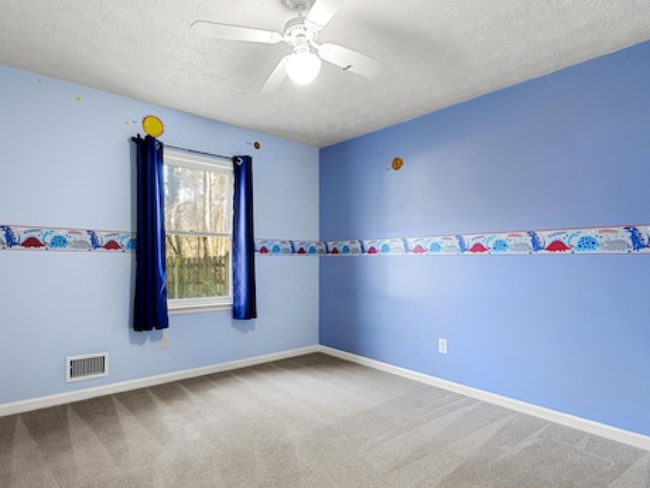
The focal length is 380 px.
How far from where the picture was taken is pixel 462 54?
2663 mm

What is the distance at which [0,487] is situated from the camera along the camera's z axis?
1652mm

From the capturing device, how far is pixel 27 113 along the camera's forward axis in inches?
103

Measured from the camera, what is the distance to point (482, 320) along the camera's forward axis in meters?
3.24

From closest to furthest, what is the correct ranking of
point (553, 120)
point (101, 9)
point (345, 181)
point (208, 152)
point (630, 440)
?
point (101, 9), point (630, 440), point (553, 120), point (208, 152), point (345, 181)

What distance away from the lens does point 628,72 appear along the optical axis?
104 inches

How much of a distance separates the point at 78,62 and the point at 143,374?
7.97 feet

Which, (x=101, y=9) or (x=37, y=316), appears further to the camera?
(x=37, y=316)

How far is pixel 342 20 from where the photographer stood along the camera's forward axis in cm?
223

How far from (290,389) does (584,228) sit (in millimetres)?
2474

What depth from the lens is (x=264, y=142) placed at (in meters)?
4.13

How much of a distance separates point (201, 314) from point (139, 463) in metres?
1.69

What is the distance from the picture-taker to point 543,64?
2832mm

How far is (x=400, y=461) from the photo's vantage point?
83.6 inches

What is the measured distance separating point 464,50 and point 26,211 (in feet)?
10.5

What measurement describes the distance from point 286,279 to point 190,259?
3.70 ft

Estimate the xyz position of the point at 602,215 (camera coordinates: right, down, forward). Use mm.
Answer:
(1792, -175, 2700)

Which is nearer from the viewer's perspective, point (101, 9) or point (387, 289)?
point (101, 9)

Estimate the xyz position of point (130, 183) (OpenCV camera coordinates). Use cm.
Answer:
(-165, -51, 310)

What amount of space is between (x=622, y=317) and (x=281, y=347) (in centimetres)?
293

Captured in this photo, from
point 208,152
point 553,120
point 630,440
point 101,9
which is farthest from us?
point 208,152

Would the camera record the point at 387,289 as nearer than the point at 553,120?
No

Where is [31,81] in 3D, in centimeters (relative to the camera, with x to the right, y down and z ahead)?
(-213, -117, 264)
